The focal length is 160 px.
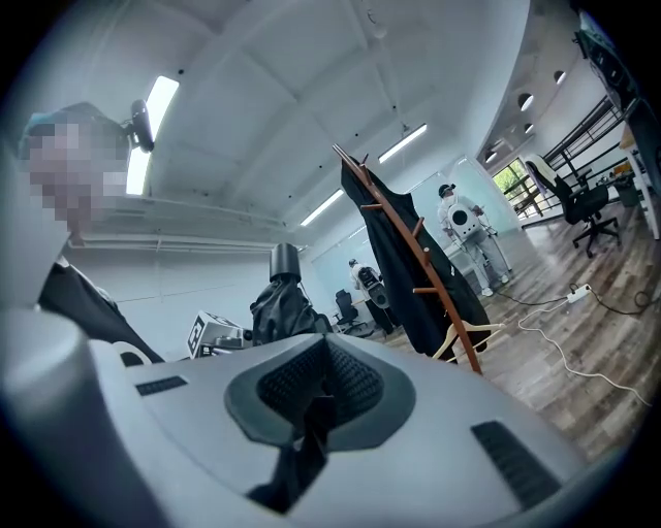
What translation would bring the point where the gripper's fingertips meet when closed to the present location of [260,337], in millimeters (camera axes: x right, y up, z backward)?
(-67, -29, -42)

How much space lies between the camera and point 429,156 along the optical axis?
3.302 metres

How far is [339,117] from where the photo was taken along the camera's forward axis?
239.4 cm

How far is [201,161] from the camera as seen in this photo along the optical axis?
6.313ft

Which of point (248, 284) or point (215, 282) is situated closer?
point (215, 282)

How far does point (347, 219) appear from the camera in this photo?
460.0cm

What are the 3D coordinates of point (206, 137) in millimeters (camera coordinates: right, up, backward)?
(-1913, 1904, -1633)

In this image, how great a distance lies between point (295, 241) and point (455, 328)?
4582mm

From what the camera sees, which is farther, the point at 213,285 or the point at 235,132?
the point at 213,285

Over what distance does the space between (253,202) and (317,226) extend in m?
2.194

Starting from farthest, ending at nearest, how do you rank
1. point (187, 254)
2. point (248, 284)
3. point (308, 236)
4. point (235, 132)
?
point (308, 236) → point (248, 284) → point (187, 254) → point (235, 132)

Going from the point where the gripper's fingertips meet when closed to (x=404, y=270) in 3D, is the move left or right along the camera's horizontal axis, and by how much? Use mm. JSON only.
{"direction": "right", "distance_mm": 321}

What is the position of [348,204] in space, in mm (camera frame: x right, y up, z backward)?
(549, 1709, -4548)

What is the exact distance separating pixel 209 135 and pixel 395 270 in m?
3.071

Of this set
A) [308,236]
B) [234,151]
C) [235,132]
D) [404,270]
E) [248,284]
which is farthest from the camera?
[308,236]

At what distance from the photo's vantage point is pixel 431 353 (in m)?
0.572

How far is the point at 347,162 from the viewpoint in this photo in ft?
2.217

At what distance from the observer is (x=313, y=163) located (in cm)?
320.9

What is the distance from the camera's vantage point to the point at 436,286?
522 mm

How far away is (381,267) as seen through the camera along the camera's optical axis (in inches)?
27.45

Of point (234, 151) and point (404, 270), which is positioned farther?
point (234, 151)

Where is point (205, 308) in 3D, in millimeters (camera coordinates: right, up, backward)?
(-2265, -866, -2315)

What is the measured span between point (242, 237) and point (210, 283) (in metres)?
1.202

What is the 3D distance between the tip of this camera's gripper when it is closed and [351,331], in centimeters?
442.1

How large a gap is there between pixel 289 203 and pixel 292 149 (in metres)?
1.575

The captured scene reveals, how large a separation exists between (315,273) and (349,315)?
5.794 feet

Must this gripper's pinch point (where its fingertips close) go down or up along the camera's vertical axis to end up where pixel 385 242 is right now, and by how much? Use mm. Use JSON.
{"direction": "up", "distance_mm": 135}
